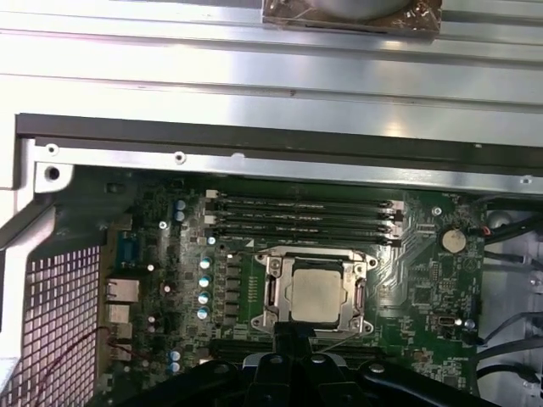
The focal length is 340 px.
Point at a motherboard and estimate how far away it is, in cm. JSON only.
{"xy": [223, 258], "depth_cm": 28.4}
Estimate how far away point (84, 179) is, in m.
0.164
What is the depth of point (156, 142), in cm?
13.2
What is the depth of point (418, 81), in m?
0.308
